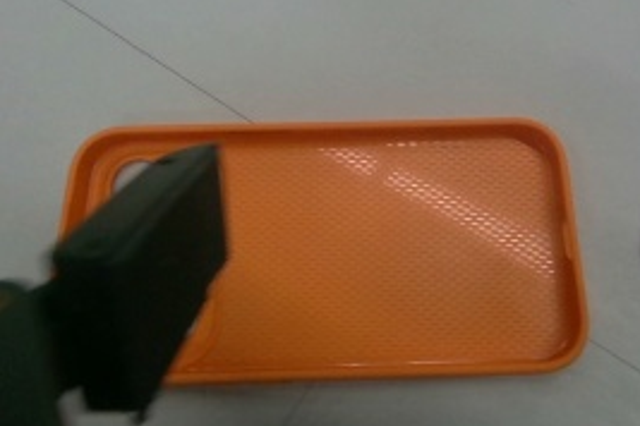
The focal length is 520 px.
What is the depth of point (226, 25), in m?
0.191
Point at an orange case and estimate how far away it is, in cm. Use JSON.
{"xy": [401, 274], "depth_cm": 15.9}
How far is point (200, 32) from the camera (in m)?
0.190
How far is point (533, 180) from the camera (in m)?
0.167
